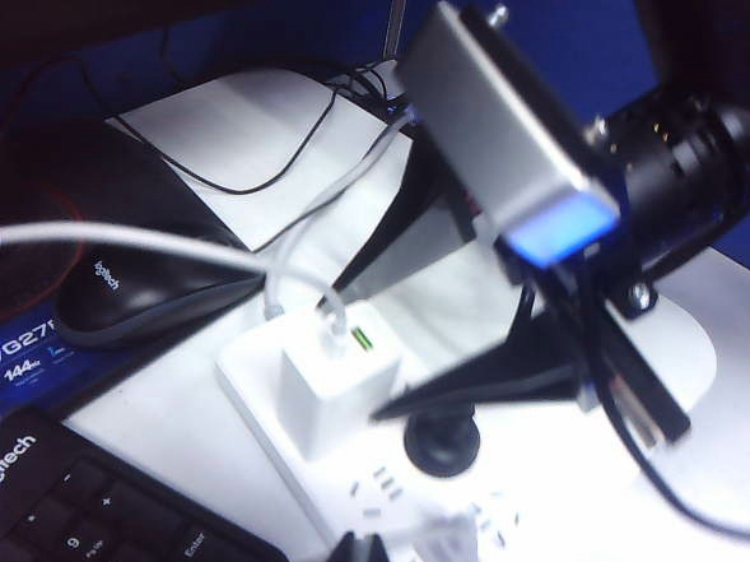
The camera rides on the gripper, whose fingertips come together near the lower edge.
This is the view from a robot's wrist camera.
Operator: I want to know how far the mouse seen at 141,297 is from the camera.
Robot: 29.8 cm
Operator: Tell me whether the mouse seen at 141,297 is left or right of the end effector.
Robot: left
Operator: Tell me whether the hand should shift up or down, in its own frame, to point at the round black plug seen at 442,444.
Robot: down
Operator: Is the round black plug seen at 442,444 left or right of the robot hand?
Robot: right
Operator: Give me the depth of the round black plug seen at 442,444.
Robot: 28.0 cm
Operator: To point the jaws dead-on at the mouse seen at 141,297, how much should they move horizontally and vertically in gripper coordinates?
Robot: 13.5 cm left, 6.1 cm down
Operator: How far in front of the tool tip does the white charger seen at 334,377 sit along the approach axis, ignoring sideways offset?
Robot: 13.0 cm
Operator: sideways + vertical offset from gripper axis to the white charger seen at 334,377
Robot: 2.7 cm left, 6.2 cm down
